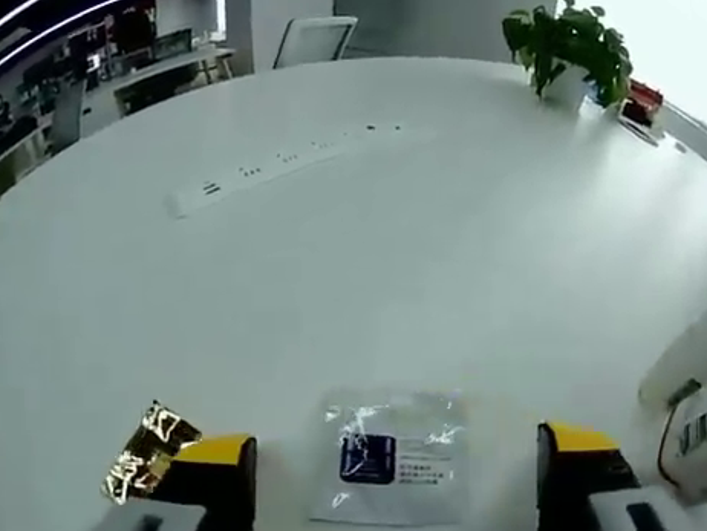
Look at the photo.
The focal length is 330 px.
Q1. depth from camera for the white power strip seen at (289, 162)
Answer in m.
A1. About 0.307 m

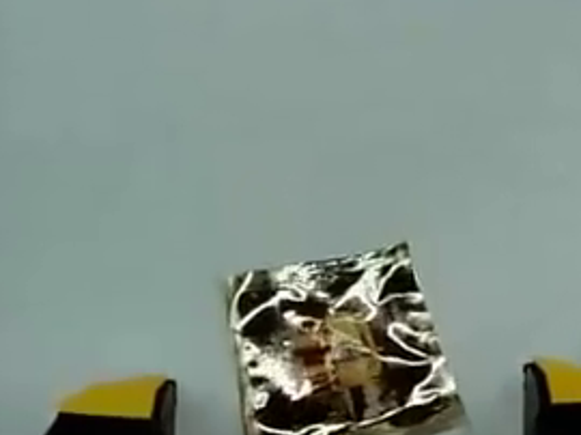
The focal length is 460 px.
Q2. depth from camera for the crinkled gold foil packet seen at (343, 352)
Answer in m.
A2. About 0.137 m

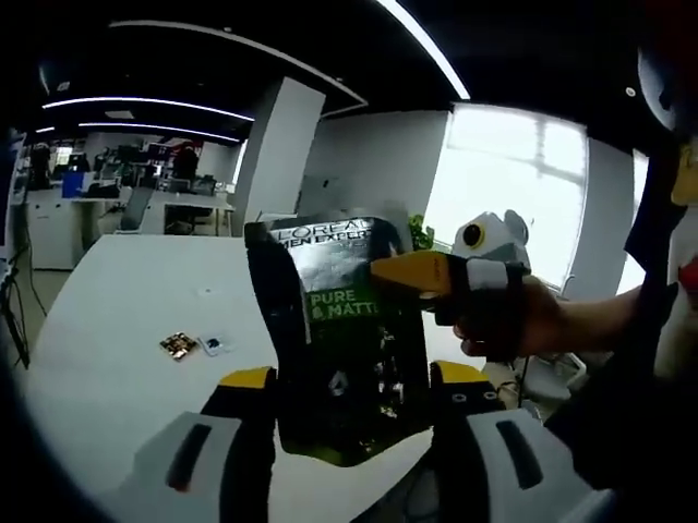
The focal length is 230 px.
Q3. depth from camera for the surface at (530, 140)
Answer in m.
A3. About 1.664 m

